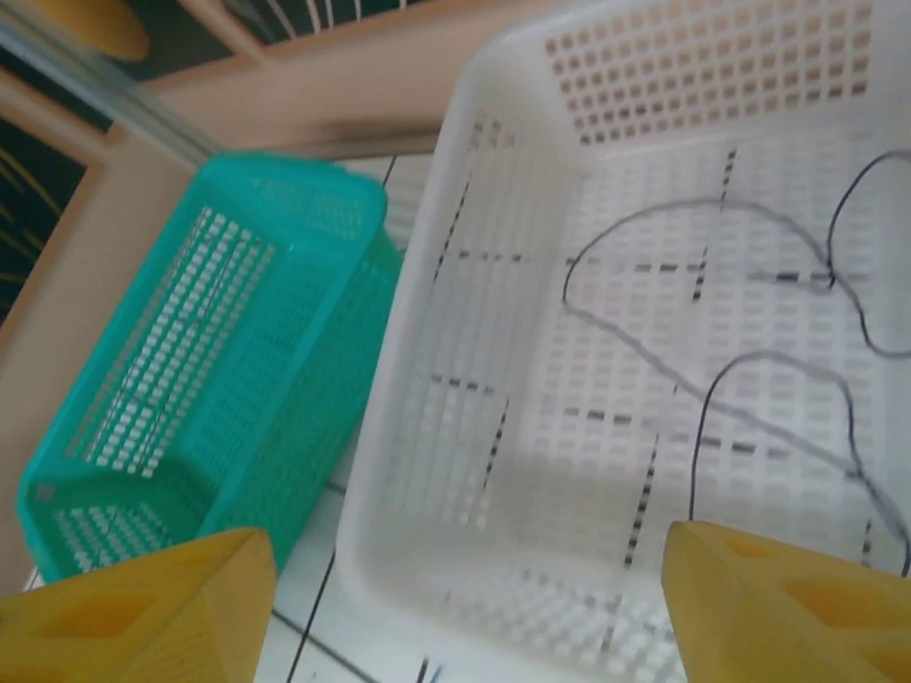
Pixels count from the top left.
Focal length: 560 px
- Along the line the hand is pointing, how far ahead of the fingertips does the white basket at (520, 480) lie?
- That'd be 20.4 centimetres.
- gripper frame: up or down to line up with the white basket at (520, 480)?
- Go down.
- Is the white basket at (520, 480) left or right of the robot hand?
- Right, that's it.
